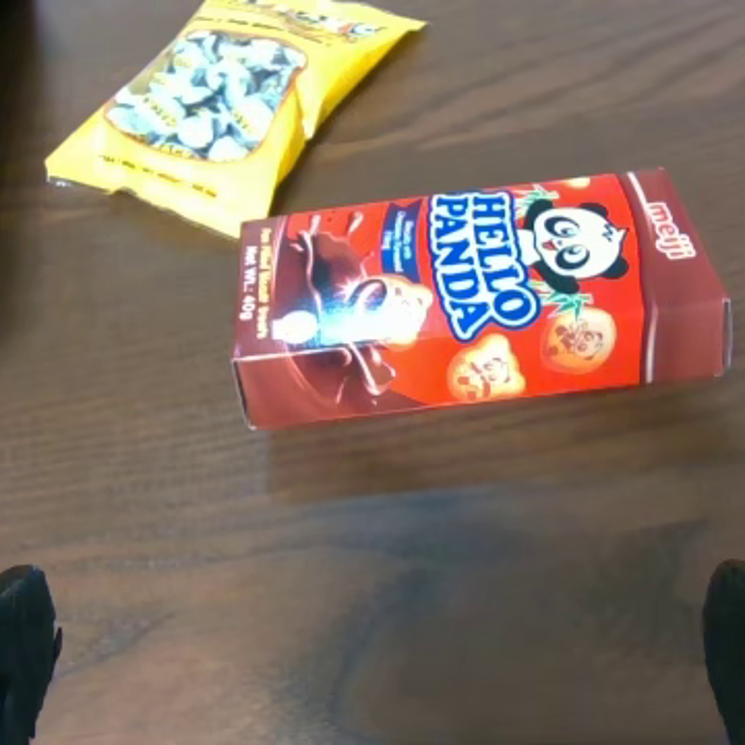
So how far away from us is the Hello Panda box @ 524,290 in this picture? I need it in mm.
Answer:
The depth is 191 millimeters.
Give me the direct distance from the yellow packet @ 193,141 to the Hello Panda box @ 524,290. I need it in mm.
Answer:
~164 millimeters
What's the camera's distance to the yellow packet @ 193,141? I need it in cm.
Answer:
Roughly 27.9 centimeters from the viewpoint.
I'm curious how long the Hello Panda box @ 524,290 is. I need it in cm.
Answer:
13.7 centimeters end to end.
